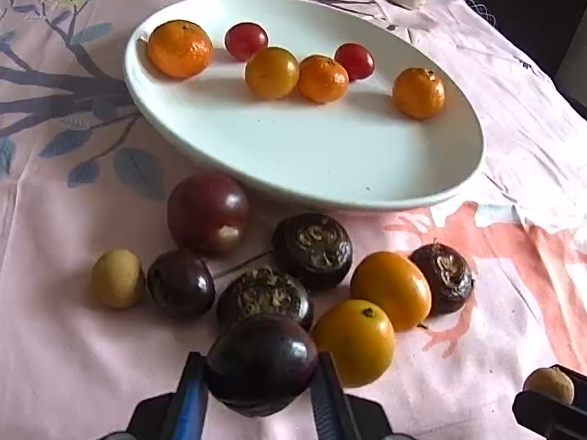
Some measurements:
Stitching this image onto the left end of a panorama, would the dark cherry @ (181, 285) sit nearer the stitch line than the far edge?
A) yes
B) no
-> B
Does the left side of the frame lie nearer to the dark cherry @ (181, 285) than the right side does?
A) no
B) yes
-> B
